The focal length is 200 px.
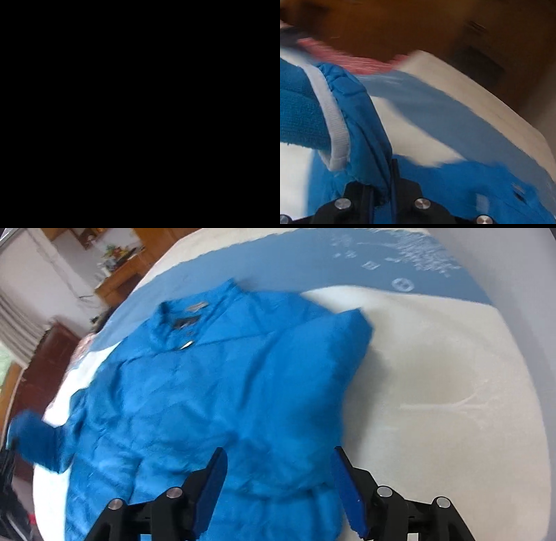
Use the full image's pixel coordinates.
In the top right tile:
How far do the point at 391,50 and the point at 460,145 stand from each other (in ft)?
5.907

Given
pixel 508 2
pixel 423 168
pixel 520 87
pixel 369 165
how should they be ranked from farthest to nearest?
1. pixel 520 87
2. pixel 508 2
3. pixel 423 168
4. pixel 369 165

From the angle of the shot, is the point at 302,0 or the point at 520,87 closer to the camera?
the point at 302,0

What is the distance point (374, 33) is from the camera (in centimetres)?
204.0

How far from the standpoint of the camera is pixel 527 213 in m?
0.408

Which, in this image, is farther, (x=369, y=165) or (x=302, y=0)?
(x=302, y=0)

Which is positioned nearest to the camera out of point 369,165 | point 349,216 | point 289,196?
point 349,216

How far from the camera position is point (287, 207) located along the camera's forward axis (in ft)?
0.612

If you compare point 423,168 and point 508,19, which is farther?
point 508,19

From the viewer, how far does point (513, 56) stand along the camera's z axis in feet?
7.636

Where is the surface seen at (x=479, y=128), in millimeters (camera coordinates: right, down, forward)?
(209, 54, 650)

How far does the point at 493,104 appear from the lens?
0.987m

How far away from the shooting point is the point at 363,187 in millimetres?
92

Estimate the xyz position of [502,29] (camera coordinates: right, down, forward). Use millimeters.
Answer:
(1057, -978, 2136)

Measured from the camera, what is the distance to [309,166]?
0.818ft

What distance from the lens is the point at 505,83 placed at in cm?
253.4

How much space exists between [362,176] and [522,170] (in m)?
0.653

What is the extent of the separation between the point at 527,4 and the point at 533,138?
71.50 inches

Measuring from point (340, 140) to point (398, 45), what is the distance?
209.4 centimetres

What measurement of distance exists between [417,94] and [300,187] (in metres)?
0.432

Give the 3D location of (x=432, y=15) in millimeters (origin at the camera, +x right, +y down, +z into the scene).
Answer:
(174, -965, 1854)

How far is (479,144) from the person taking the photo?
0.559 metres

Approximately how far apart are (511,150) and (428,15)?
164.0 centimetres
